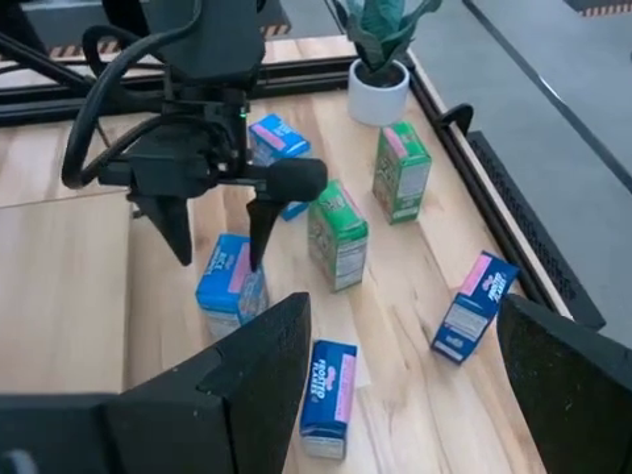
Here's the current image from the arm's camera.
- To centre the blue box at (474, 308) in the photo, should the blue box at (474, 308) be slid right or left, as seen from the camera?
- Left
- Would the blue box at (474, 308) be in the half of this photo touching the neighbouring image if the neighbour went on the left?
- No
